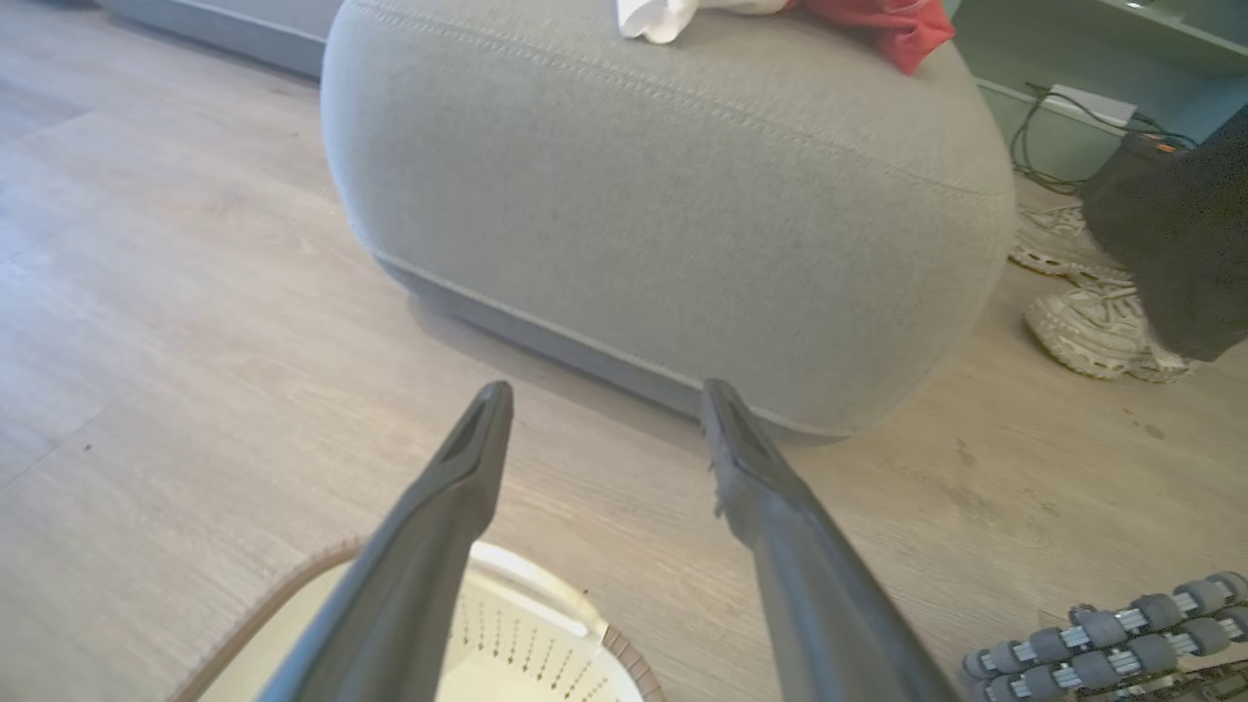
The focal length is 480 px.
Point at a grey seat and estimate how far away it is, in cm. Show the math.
Pixel: (664, 214)
Opposite edges: (323, 133), (1003, 262)
Size in the image = √((1003 - 323)² + (262 - 133)²) = 692 px
Physical size ≈ 55.5 cm
Distance = focal length · physical size / size in the image = 480 · 55.5 / 692 = 38.5 cm
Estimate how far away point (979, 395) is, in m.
0.681
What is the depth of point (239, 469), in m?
0.442
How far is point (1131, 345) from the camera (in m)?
0.728
